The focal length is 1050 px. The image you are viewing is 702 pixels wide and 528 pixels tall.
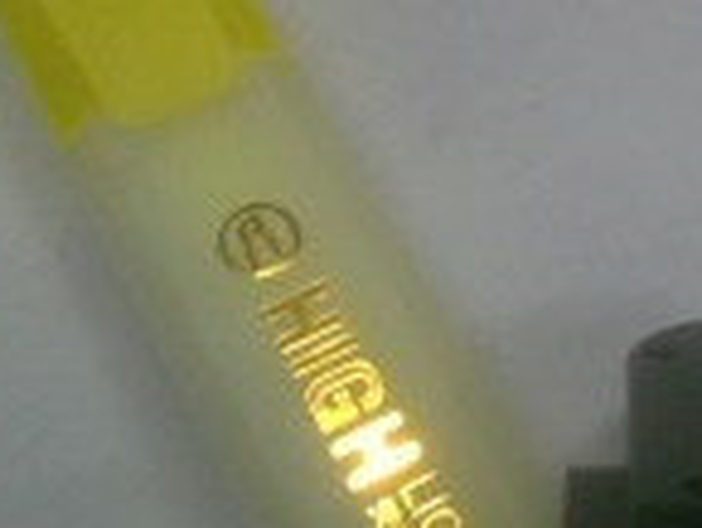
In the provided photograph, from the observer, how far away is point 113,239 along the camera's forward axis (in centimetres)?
12.0

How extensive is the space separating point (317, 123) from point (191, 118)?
0.043 feet

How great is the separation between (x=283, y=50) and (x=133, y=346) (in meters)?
0.04

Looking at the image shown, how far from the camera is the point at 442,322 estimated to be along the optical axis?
0.377ft

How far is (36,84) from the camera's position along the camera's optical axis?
12.4 centimetres

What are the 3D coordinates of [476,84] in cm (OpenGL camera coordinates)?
(1.5, 2.1, -12.5)

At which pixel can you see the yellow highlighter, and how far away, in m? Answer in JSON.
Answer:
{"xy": [229, 225], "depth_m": 0.118}

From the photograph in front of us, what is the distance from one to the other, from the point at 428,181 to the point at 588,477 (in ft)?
0.15

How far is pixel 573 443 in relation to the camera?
10.9 cm

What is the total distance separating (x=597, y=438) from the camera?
4.22 inches

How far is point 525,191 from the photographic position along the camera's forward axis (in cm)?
12.0

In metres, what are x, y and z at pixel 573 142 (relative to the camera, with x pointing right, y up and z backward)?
(0.026, 0.014, -0.122)

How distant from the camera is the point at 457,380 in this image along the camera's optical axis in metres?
0.11

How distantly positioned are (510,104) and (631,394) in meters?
0.05

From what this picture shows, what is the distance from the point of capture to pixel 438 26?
128 mm
